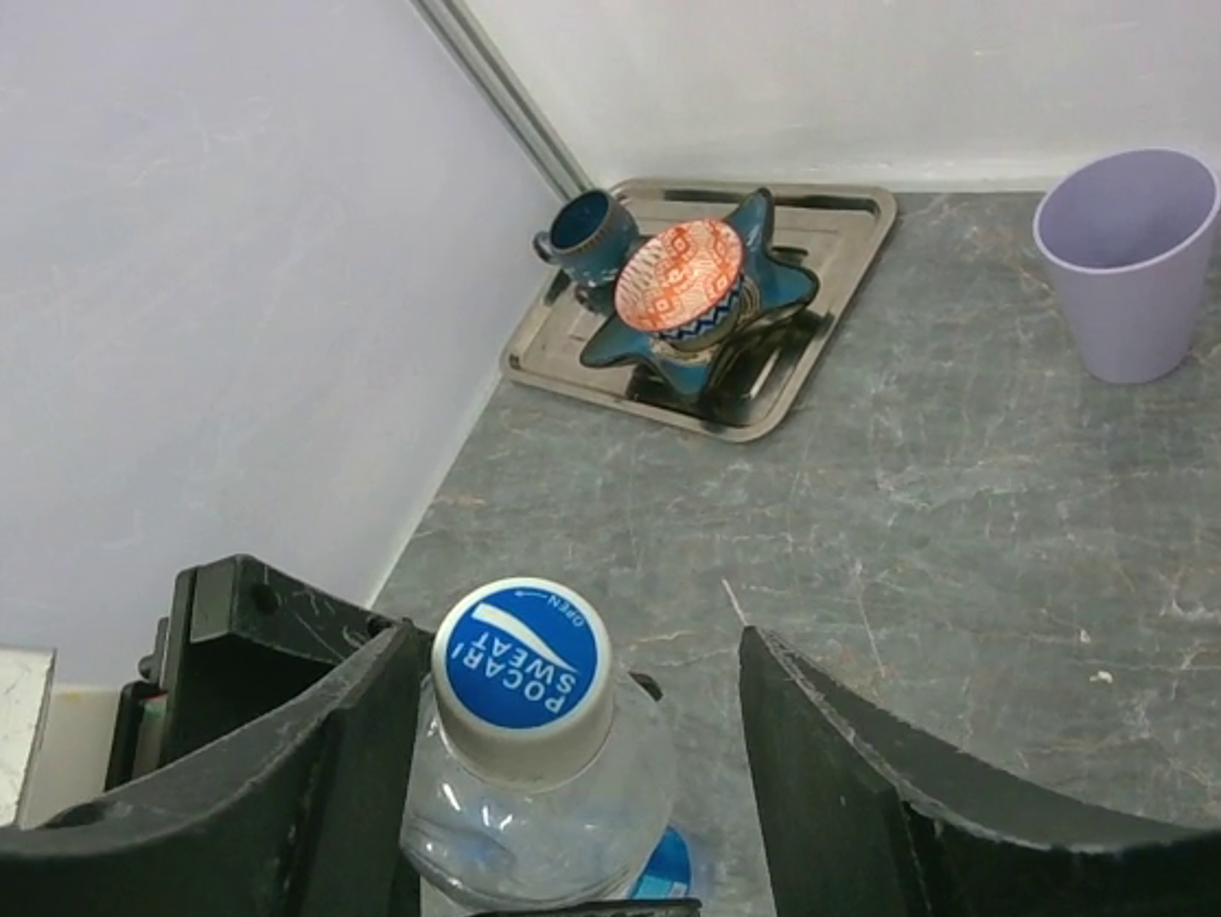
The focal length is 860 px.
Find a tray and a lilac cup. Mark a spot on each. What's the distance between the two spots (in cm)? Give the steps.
Tray: pixel (830, 228), depth ≈ 73.9 cm
Lilac cup: pixel (1123, 230), depth ≈ 50.9 cm
Gap in the image plane ≈ 13.9 cm
Depth gap = 73.9 − 50.9 = 23.0 cm
Total distance = √(gap in the image plane² + depth gap²) = √(13.9² + 23.0²) = 26.9 cm
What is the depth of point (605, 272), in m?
0.848
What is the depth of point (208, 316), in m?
0.736
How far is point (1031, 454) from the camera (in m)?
0.559
